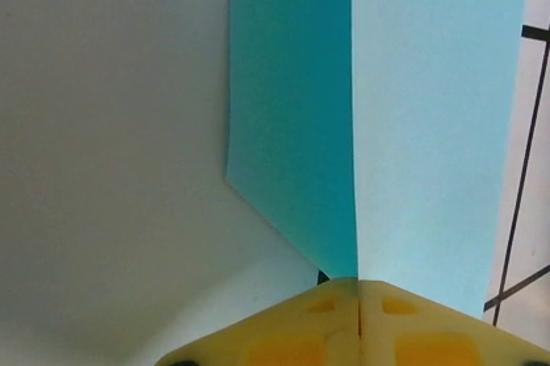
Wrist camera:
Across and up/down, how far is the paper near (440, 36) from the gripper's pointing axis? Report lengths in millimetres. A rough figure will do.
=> right: 22 mm, then up: 33 mm
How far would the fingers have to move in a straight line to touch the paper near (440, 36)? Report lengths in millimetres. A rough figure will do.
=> 69 mm
